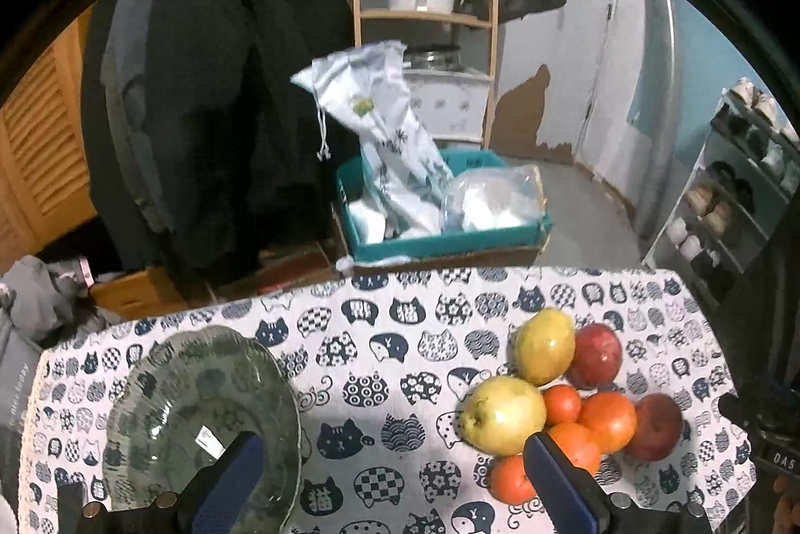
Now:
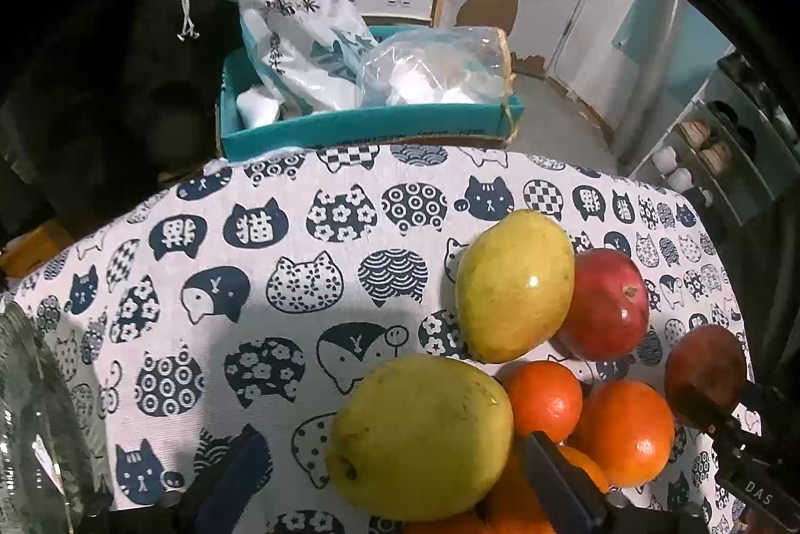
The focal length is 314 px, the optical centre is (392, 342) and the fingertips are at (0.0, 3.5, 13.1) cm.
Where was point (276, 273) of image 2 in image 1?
[422, 339]
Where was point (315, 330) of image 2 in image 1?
[445, 370]
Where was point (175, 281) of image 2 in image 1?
[364, 337]
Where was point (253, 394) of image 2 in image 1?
[416, 398]
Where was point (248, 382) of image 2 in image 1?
[413, 392]
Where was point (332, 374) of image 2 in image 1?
[455, 392]
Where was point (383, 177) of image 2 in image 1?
[474, 289]
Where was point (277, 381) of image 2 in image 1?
[427, 393]
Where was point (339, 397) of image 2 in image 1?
[459, 403]
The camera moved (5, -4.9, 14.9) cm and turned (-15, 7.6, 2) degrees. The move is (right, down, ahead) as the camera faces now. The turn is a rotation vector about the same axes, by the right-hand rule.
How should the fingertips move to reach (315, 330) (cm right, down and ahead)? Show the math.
In image 1: (445, 370)
Lens distortion: small
With the camera's turn undone = (445, 370) rotated by (15, -7.6, -2) degrees = (402, 286)
Parallax in x = 402 − 315 = 87 px
Pixels from centre = 402 − 392 = 10 px
Depth = (focal length × move right − pixels from centre × move ahead) / parallax = (314 × 5 − 10 × 14.9) / 87 = (1570 − 149) / 87 = 1421 / 87 = 16.3 cm
Right of the camera = (x − centre x) × depth / focal length = (315 − 392) × 16.3 / 314 = -4.0 cm
Down from the camera = (y − centre y) × depth / focal length = (330 − 342) × 16.3 / 314 = -0.6 cm
Offset = (right, down, depth) − fingertips = (-4.0, -0.6, 16.3) − (0.0, 3.5, 13.1) = (-4.0, -4.1, 3.2) cm
Between the fingers? no
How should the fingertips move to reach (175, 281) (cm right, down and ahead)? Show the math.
In image 1: (364, 337)
Lens distortion: too large to triangulate
Estimated depth ≈ 14.0 cm
Right of the camera ≈ -11.9 cm
Down from the camera ≈ -3.3 cm
Offset = (right, down, depth) − fingertips = (-11.9, -3.3, 14.0) − (0.0, 3.5, 13.1) = (-11.9, -6.8, 0.9) cm
Between the fingers? no
